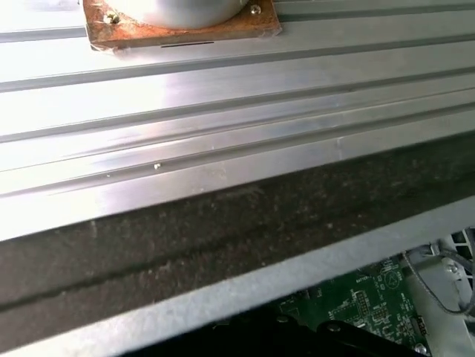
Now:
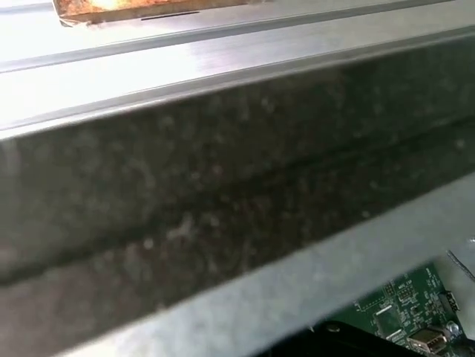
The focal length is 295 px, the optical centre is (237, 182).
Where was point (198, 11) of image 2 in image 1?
[213, 41]
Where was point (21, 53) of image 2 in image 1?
[55, 72]
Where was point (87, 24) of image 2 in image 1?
[114, 49]
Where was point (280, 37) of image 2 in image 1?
[286, 69]
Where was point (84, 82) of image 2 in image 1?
[106, 100]
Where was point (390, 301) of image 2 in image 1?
[364, 320]
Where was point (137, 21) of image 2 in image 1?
[157, 48]
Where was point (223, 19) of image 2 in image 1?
[235, 50]
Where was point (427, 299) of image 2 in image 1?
[399, 321]
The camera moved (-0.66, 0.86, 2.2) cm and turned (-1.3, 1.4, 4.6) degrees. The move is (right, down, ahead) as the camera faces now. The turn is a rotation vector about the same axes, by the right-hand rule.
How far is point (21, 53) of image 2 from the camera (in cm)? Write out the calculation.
Match in image 1: (55, 72)
Lens distortion: small
With the camera's turn undone = (55, 72) rotated by (1.3, -1.4, -4.6) degrees = (35, 78)
Shift in y = 78 − 53 = 25 px
Pixels from centre = 78 − 182 = -104 px
Depth = (focal length × move down − pixels from centre × move ahead) ÷ shift = (295 × 0.86 − (-104) × 2.2) ÷ 25 = (253.7 − (-228.8)) ÷ 25 = 482.5 ÷ 25 = 19.3 cm
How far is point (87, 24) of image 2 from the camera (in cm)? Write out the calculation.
Match in image 1: (114, 49)
Lens distortion: small
With the camera's turn undone = (114, 49) rotated by (1.3, -1.4, -4.6) degrees = (93, 50)
Shift in y = 50 − 24 = 26 px
Pixels from centre = 50 − 182 = -132 px
Depth = (focal length × move down − pixels from centre × move ahead) ÷ shift = (295 × 0.86 − (-132) × 2.2) ÷ 26 = (253.7 − (-290.4)) ÷ 26 = 544.1 ÷ 26 = 20.9 cm
